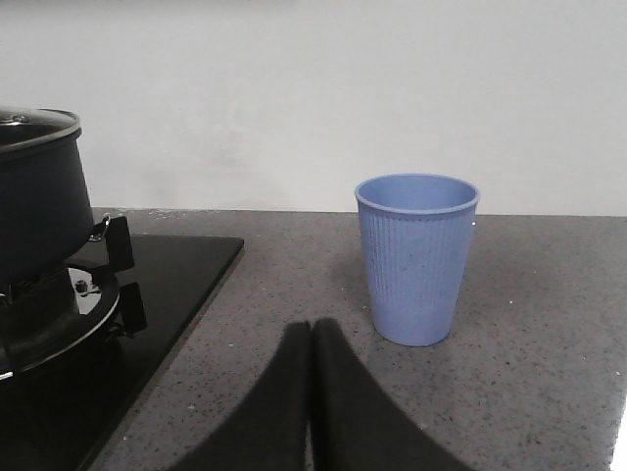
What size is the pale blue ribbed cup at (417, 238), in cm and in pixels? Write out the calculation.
True span ≈ 12.3 cm
Endpoints: (417, 174), (417, 344)
Span in pixels = 344 - 174 = 170 px
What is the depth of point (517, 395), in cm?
29.2
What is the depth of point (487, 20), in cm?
49.1
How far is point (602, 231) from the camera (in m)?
0.512
